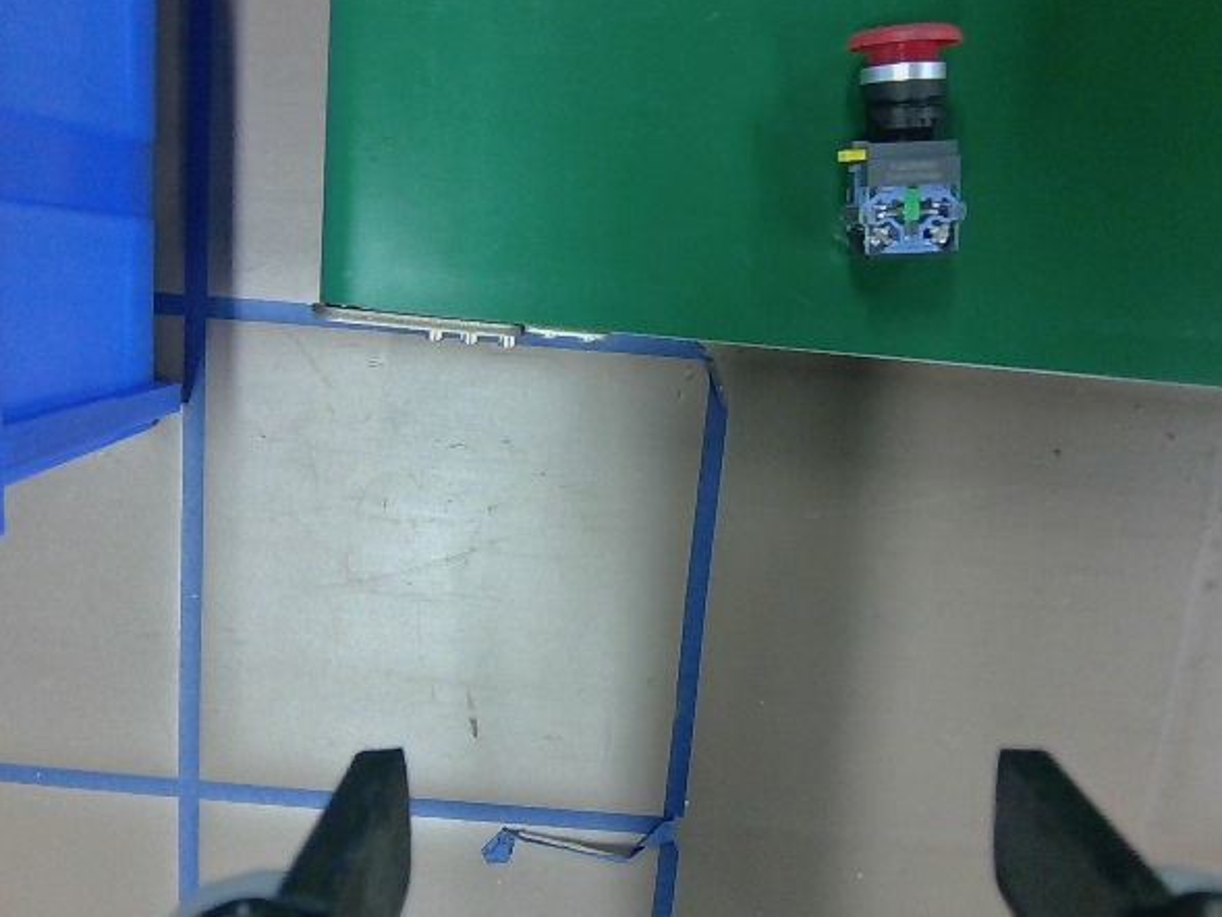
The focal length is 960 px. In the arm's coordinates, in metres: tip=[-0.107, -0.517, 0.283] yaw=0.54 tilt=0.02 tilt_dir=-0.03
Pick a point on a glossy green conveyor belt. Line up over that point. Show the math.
Glossy green conveyor belt: at (592, 117)
Spot straight below the gripper: (658, 469)
Offset right in the image: about -0.025 m
Offset up in the image: about 0.148 m
Image right, in the arm's axes = (cos(yaw), sin(yaw)) = (cos(0.54), sin(0.54)) = (0.858, 0.514)
Image up, in the arm's axes = (-sin(yaw), cos(yaw)) = (-0.514, 0.858)
Move = offset right * image right + offset up * image up = -0.025 * (0.858, 0.514) + 0.148 * (-0.514, 0.858) = (-0.098, 0.114) m
Goal = tip + move = (-0.107, -0.517) + (-0.098, 0.114) = (-0.205, -0.403) m
Distance to move = sqrt((-0.098)^2 + 0.114^2) = 0.150 m
Lined up before moving (within 0.02 m)? 0.150 >= 0.02, so no
